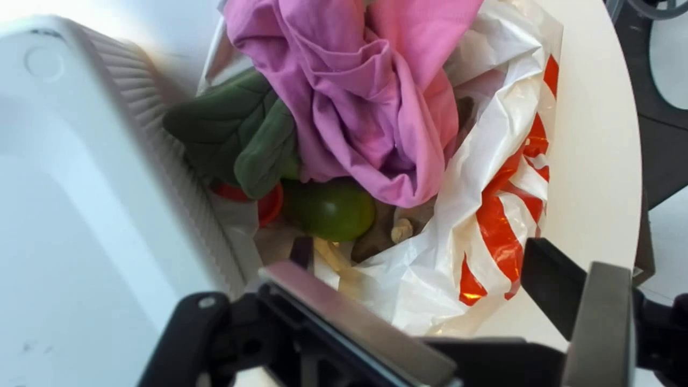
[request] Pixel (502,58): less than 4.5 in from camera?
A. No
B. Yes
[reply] A
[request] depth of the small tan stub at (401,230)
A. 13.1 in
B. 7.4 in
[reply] A
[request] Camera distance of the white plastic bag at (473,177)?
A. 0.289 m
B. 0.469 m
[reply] A
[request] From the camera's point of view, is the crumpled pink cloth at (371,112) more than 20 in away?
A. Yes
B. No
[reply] B
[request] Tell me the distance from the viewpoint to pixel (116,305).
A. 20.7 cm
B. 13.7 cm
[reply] A
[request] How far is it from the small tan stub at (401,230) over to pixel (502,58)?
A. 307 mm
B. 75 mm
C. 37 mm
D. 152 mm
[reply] D
